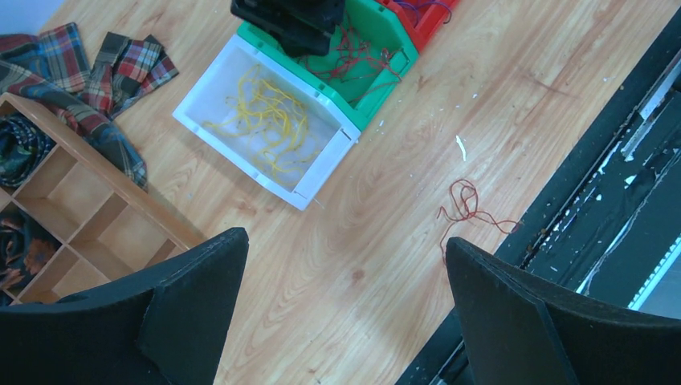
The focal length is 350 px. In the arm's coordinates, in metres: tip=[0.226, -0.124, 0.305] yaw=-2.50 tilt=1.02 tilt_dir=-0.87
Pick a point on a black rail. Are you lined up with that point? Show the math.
Black rail: at (610, 200)
Spot straight below the gripper: (370, 244)
Gap right in the picture ≈ 0.295 m
Gap up in the picture ≈ 0.057 m
Picture right, in the arm's axes = (cos(yaw), sin(yaw)) = (cos(-2.50), sin(-2.50)) = (-0.801, -0.598)
Picture up, in the arm's axes = (-sin(yaw), cos(yaw)) = (0.598, -0.801)
Move = gap right · picture right + gap up · picture up = 0.295 · (-0.801, -0.598) + 0.057 · (0.598, -0.801) = (-0.202, -0.222) m
Goal = tip + move = (0.226, -0.124) + (-0.202, -0.222) = (0.024, -0.346) m
Distance to move = √((-0.202)² + (-0.222)²) = 0.300 m
Lined up (within 0.02 m)? 0.300 ≥ 0.02, so no
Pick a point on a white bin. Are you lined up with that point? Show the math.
White bin: at (234, 60)
Spot straight below the gripper: (370, 244)
Gap right in the picture ≈ -0.160 m
Gap up in the picture ≈ 0.212 m
Picture right, in the arm's axes = (cos(yaw), sin(yaw)) = (cos(-2.50), sin(-2.50)) = (-0.801, -0.598)
Picture up, in the arm's axes = (-sin(yaw), cos(yaw)) = (0.598, -0.801)
Move = gap right · picture right + gap up · picture up = -0.160 · (-0.801, -0.598) + 0.212 · (0.598, -0.801) = (0.255, -0.074) m
Goal = tip + move = (0.226, -0.124) + (0.255, -0.074) = (0.481, -0.198) m
Distance to move = √(0.255² + (-0.074)²) = 0.266 m
Lined up (within 0.02 m)? 0.266 ≥ 0.02, so no
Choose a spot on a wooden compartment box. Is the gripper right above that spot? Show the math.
Wooden compartment box: at (96, 216)
Spot straight below the gripper: (370, 244)
Gap right in the picture ≈ -0.321 m
Gap up in the picture ≈ 0.024 m
Picture right, in the arm's axes = (cos(yaw), sin(yaw)) = (cos(-2.50), sin(-2.50)) = (-0.801, -0.598)
Picture up, in the arm's axes = (-sin(yaw), cos(yaw)) = (0.598, -0.801)
Move = gap right · picture right + gap up · picture up = -0.321 · (-0.801, -0.598) + 0.024 · (0.598, -0.801) = (0.271, 0.173) m
Goal = tip + move = (0.226, -0.124) + (0.271, 0.173) = (0.497, 0.049) m
Distance to move = √(0.271² + 0.173²) = 0.322 m
Lined up (within 0.02 m)? 0.322 ≥ 0.02, so no
